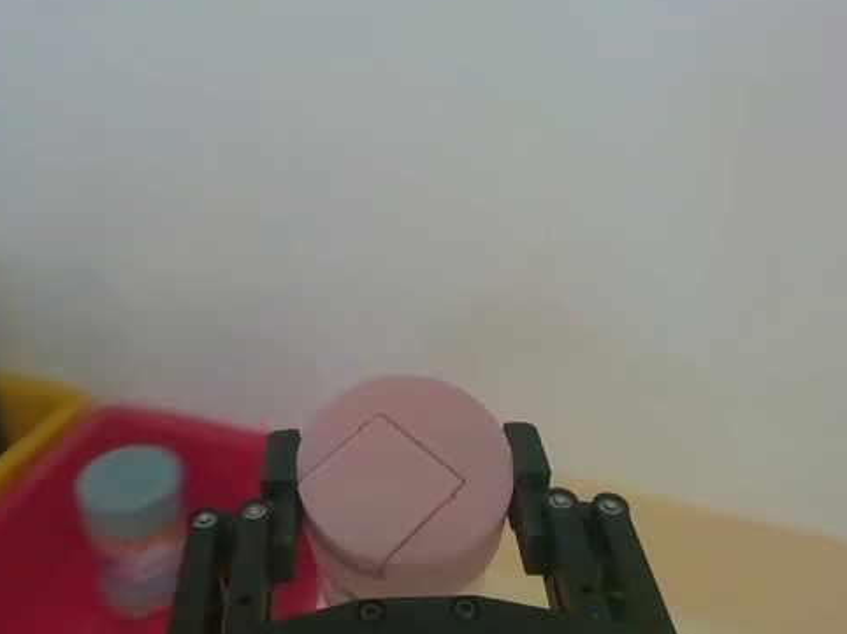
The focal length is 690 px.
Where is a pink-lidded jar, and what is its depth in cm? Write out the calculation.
Pixel: (390, 490)
Edges: (300, 495), (511, 476)
Apparent size = sqrt((511 - 300)**2 + (495 - 476)**2) = 212 px
Physical size ~ 4.8 cm
Depth = focal length * physical size / apparent size = 690 * 4.8 / 212 = 15.6 cm
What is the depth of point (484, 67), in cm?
29.2
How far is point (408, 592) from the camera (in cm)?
15.2
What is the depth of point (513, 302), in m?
0.34
